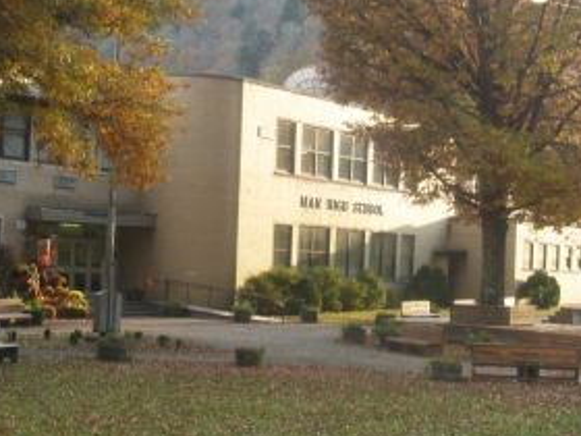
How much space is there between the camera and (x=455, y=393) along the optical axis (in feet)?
61.8

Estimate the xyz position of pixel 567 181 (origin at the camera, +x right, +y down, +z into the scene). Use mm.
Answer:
(5655, -755, 26450)

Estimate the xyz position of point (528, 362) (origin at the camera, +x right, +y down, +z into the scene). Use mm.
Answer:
(3857, 2341, 21151)

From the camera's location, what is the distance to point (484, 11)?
90.9 ft

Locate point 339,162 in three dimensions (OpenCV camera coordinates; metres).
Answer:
(1.85, -2.10, 48.64)

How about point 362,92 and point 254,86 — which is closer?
point 362,92

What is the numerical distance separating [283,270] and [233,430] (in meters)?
28.9

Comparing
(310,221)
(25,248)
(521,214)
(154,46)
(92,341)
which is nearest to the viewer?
(154,46)

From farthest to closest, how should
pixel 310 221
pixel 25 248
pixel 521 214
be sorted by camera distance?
pixel 310 221, pixel 25 248, pixel 521 214

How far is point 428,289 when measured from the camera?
5125 cm

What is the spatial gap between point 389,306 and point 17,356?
99.7ft

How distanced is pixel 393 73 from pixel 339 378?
987 cm

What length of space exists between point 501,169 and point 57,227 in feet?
55.9

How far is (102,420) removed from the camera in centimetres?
1421

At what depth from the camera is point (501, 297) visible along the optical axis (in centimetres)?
3020

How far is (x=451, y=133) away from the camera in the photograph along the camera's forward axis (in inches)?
1085

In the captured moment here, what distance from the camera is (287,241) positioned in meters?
45.4

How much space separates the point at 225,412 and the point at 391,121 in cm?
1740

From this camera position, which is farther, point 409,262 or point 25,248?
point 409,262

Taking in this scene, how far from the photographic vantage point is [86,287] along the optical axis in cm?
4107

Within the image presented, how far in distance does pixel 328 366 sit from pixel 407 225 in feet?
102

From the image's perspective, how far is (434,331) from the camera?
89.4 ft

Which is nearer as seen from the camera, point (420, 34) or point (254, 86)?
point (420, 34)
